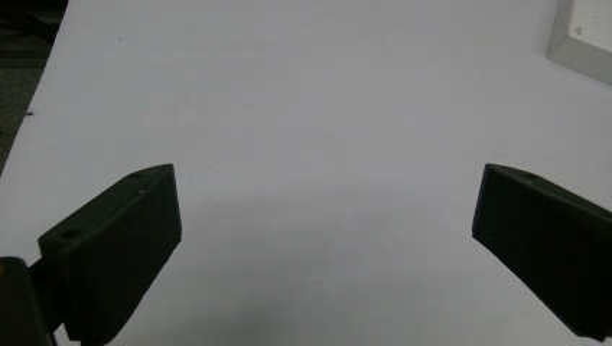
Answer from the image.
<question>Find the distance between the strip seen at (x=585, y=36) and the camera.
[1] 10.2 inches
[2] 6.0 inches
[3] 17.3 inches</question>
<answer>1</answer>
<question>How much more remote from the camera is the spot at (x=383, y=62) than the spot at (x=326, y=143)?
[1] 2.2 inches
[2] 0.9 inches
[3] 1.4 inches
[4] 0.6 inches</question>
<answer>1</answer>
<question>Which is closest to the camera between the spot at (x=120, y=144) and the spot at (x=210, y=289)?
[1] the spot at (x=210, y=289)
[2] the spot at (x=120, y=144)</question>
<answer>1</answer>
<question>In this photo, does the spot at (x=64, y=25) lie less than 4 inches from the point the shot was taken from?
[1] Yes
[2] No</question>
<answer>2</answer>
